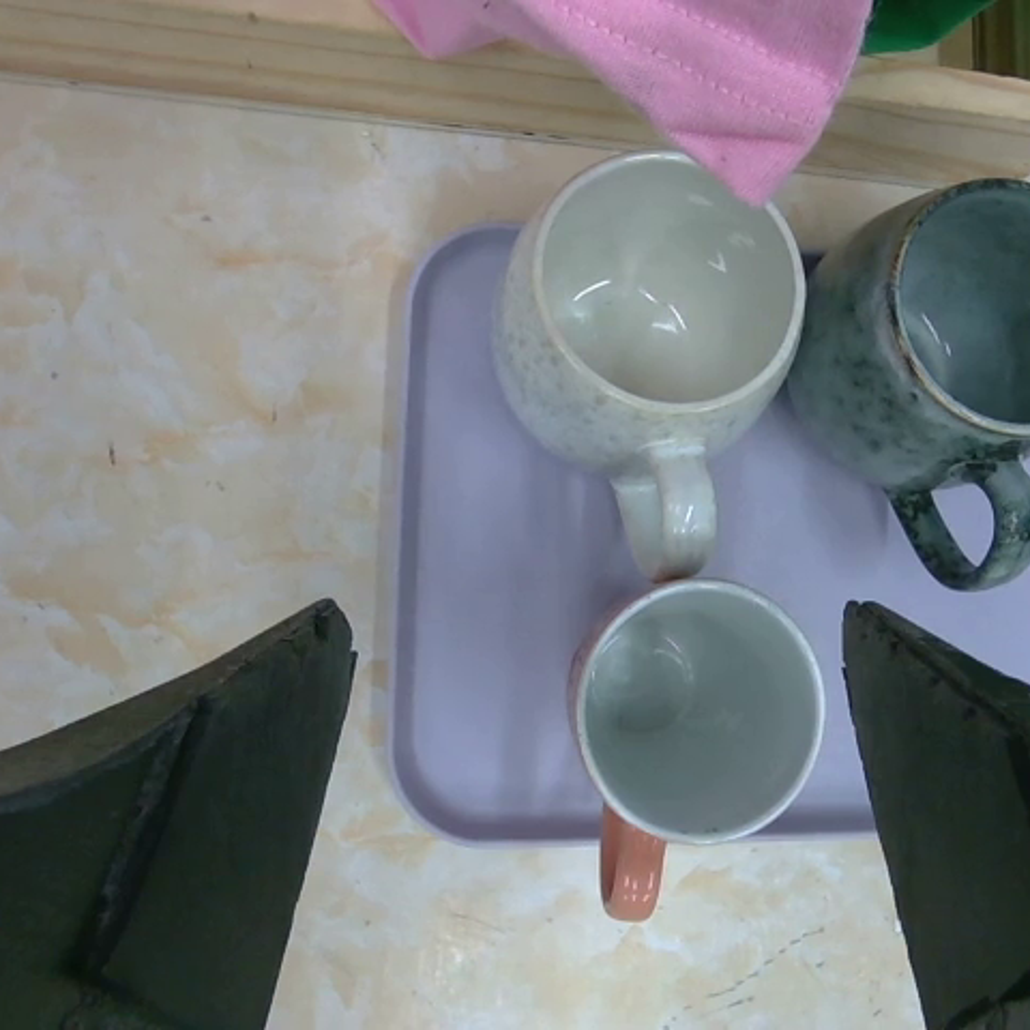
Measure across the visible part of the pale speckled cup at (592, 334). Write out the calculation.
Real span ≈ 8.4 cm
Edges: (498, 295), (763, 407)
Apparent span = √((763 − 498)² + (407 − 295)²) = 288 px
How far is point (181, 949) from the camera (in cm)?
9.0
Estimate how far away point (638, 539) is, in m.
0.275
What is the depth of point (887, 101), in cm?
29.2
